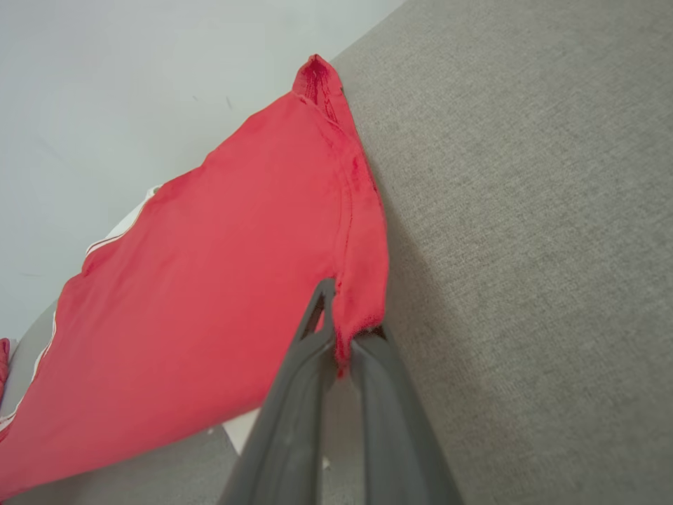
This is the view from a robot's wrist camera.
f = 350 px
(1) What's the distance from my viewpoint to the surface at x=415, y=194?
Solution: 178 millimetres, roughly.
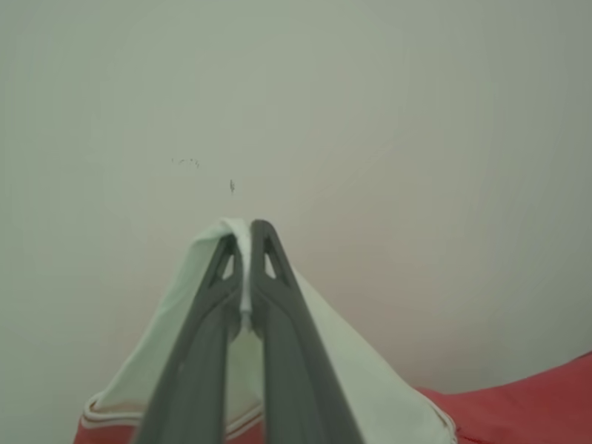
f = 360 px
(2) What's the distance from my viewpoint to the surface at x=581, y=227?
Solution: 452 millimetres, roughly.
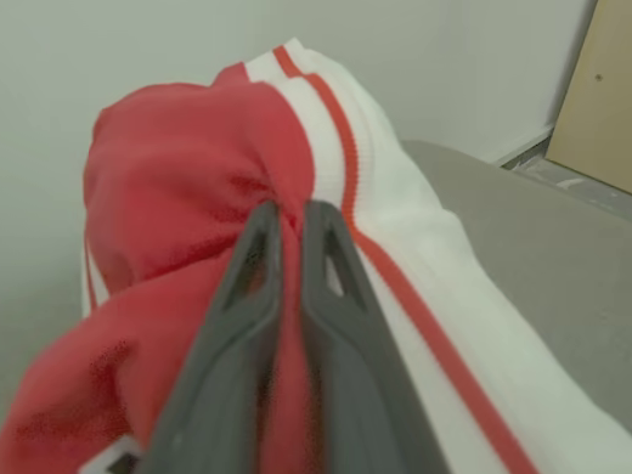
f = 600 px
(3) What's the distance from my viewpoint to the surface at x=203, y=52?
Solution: 532 millimetres, roughly.
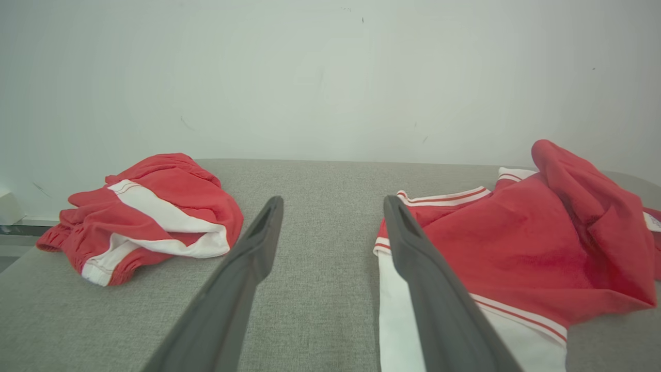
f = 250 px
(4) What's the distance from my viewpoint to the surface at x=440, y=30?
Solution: 510 millimetres, roughly.
